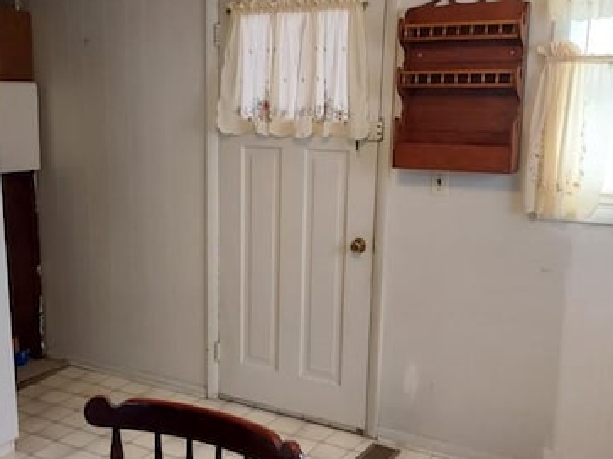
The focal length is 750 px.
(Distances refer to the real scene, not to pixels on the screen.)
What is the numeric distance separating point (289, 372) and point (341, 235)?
0.74 metres

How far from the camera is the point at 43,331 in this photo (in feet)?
14.2

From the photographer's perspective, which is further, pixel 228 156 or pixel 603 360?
pixel 228 156

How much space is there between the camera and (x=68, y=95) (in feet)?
12.9

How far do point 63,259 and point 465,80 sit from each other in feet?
8.09

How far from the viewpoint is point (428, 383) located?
3.26 meters

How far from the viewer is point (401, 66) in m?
3.08

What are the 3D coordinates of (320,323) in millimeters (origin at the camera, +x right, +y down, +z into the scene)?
(59, 435, 3472)

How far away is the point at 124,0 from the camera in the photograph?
3.68 metres

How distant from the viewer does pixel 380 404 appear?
3.38 m

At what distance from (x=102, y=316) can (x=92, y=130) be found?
3.39ft

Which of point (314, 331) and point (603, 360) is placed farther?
point (314, 331)

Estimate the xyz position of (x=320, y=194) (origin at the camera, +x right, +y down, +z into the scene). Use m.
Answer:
(0.06, -0.15, 3.37)

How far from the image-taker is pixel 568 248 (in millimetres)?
2897

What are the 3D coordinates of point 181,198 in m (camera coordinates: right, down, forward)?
(-0.63, -0.16, 3.72)

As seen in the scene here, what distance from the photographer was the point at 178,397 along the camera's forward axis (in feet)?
12.6

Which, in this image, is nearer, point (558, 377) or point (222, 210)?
point (558, 377)

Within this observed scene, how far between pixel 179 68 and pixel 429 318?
1.67 metres

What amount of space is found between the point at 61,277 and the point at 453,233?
2300mm

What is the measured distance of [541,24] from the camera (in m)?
2.83

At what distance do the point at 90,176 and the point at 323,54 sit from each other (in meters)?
1.51
